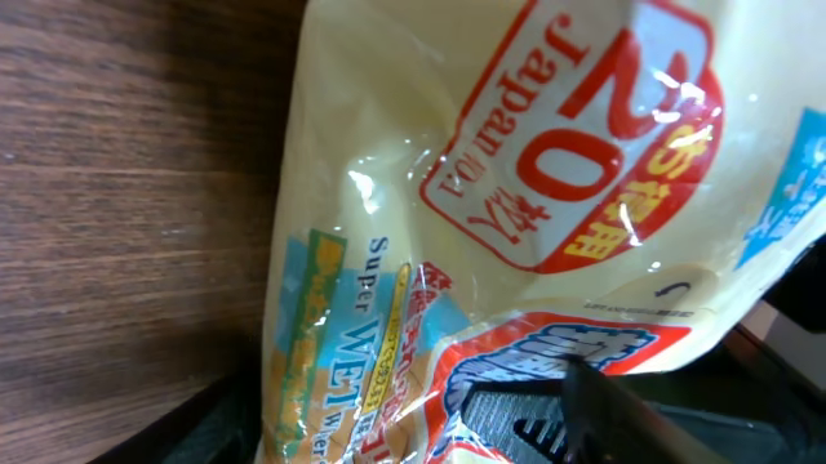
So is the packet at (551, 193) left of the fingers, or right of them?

Right

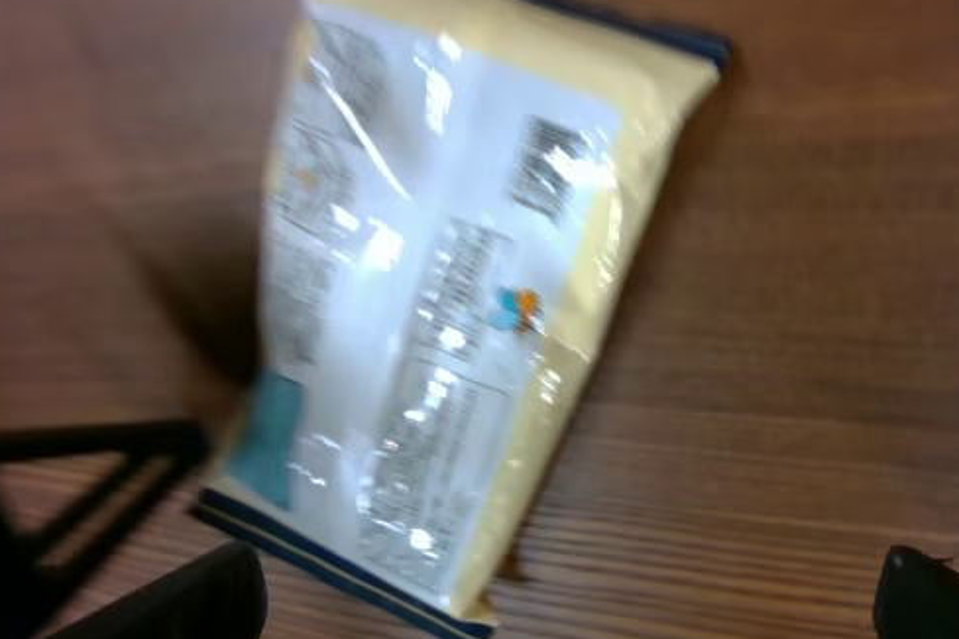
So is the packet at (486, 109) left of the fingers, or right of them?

Left

